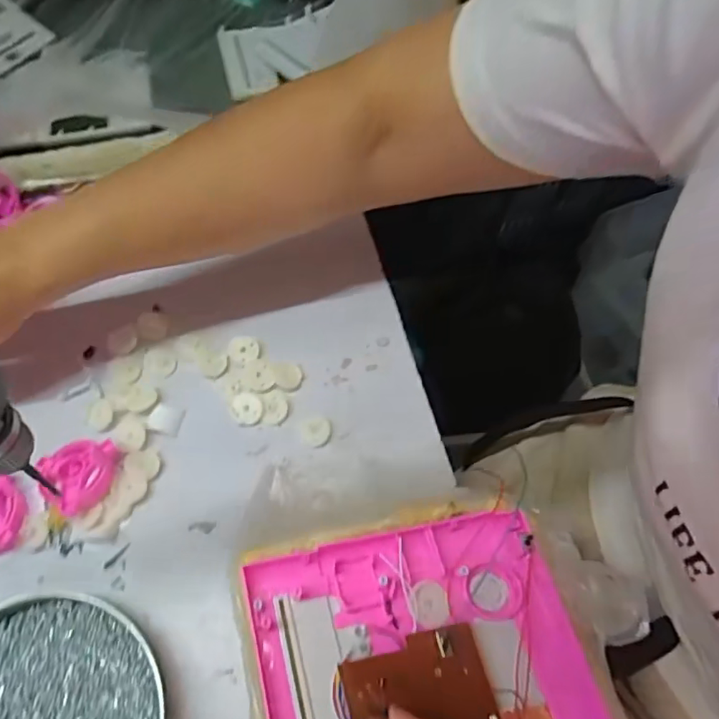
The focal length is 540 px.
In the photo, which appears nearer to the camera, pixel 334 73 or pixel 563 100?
pixel 563 100

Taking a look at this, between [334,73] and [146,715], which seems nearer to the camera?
[146,715]

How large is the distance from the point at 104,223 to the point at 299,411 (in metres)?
0.172

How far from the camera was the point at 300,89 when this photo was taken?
0.328m

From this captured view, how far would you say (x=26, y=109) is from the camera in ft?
1.594

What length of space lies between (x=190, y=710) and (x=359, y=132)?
1.118ft

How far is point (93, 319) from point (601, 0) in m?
0.351

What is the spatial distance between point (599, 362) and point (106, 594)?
951mm

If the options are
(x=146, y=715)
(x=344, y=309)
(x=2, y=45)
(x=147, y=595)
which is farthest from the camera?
(x=2, y=45)

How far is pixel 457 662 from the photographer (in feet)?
0.890

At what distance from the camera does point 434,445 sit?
0.380 m

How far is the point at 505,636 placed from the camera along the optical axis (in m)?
0.288

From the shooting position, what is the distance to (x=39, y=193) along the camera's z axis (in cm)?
46.0

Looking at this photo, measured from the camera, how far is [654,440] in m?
0.279

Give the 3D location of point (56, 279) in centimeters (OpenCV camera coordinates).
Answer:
(-17.9, -4.6, 30.4)

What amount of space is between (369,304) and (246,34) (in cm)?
36.8

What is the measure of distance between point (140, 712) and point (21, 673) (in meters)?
0.067

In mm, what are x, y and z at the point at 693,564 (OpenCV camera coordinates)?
(144, 93, 258)

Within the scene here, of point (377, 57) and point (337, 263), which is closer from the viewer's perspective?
point (377, 57)

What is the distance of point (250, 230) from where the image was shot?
342 millimetres

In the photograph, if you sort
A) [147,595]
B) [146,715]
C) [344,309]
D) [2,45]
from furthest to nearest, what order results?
[2,45] > [344,309] > [147,595] > [146,715]

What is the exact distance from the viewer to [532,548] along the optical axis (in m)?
0.307

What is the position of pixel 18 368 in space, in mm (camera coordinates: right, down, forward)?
(-257, 7, 374)
